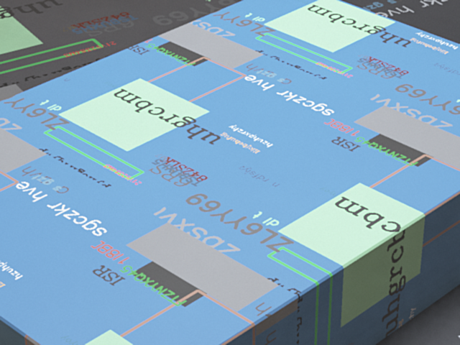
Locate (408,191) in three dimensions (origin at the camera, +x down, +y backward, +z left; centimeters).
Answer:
(0.8, -51.6, -7.2)

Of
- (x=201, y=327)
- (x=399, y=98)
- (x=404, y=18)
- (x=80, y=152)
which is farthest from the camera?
(x=404, y=18)

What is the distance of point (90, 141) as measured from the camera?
0.552 m

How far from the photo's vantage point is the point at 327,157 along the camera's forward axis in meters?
0.539

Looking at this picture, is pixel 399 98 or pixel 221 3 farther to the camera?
pixel 221 3

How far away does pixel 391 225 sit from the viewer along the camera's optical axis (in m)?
0.495

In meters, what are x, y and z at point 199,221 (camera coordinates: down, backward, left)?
(0.019, -0.498, 0.012)

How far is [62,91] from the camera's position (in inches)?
23.28

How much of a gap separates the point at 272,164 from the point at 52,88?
122 mm

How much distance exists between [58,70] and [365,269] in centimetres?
29.8

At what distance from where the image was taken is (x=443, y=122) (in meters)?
0.565

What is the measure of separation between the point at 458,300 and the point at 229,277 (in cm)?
12.2

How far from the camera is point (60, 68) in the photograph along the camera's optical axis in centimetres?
72.5

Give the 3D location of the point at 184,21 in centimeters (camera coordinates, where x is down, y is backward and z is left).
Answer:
(-9.3, -78.0, 2.8)

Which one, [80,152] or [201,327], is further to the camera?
[80,152]

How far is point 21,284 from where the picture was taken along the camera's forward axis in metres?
0.463

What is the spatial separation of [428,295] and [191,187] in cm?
10.9

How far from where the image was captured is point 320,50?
24.70 inches

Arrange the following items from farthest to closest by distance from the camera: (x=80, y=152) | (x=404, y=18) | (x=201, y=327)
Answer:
(x=404, y=18)
(x=80, y=152)
(x=201, y=327)

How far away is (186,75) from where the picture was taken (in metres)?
0.605

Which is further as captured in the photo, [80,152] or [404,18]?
[404,18]

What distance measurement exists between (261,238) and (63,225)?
0.255ft
